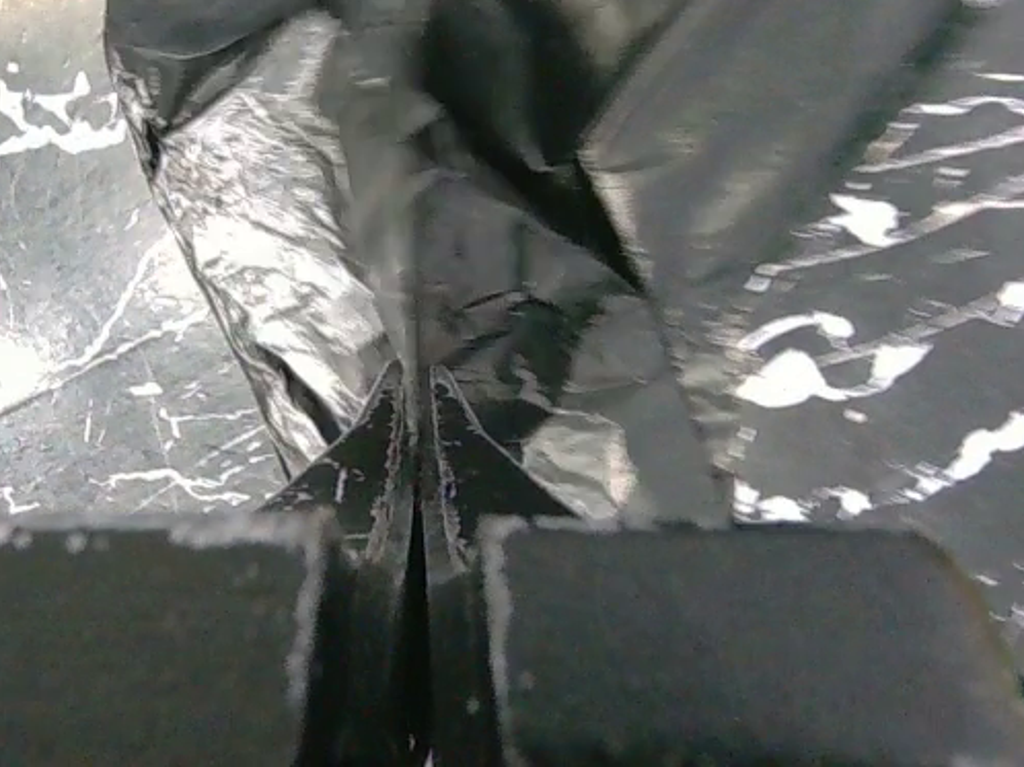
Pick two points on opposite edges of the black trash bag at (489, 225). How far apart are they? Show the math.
Actual span ≈ 17.6 cm
Edges: (205, 290), (866, 140)
Span in the image = √((866 − 205)² + (290 − 140)²) = 678 px
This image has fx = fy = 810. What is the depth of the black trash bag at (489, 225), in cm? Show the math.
Distance from the camera = focal length × actual span / span in the image = 810 × 17.6 / 678 = 21.0 cm
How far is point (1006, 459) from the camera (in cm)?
22.2
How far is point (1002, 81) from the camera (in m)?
0.190
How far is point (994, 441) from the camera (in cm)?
22.1
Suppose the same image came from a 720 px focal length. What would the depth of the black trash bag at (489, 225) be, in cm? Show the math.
Distance from the camera = focal length × actual span / span in the image = 720 × 17.6 / 678 = 18.7 cm
